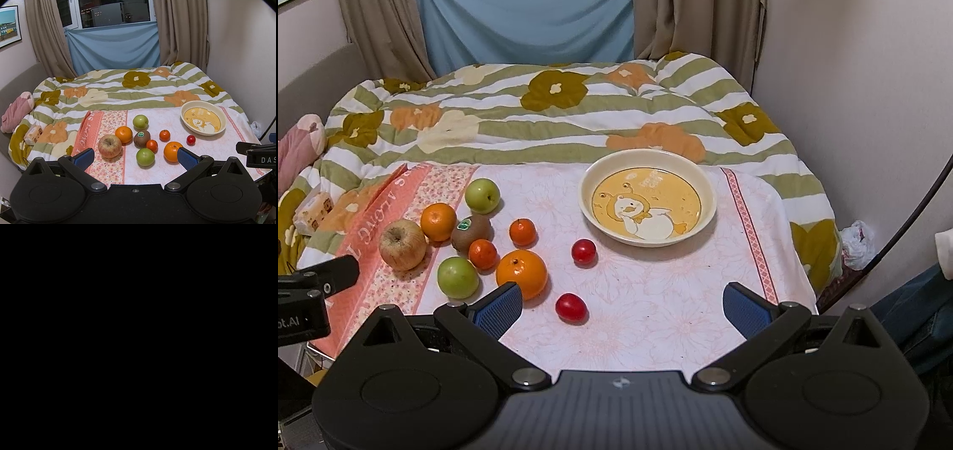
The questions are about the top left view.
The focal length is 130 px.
- width across the kiwi @ (141, 138): 4.4 centimetres
- distant one of the striped flowered quilt @ (121, 89), the kiwi @ (141, 138): the striped flowered quilt
- the striped flowered quilt @ (121, 89) distance from the tissue pack @ (33, 134): 77.4 centimetres
